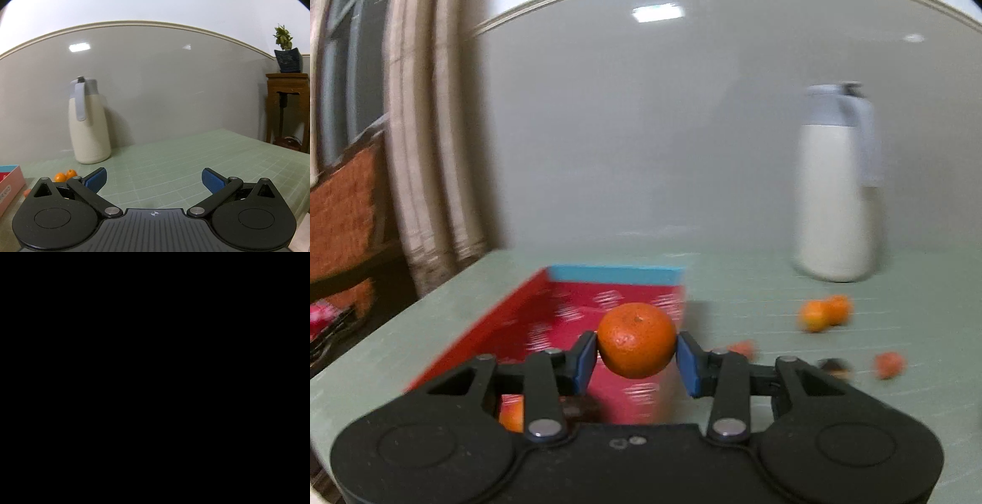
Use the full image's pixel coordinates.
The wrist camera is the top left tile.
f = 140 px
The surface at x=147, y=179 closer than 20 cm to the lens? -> no
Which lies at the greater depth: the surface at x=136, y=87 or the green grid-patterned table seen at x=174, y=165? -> The surface at x=136, y=87 is deeper.
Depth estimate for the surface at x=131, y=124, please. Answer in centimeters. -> I'd say 58.1 cm.
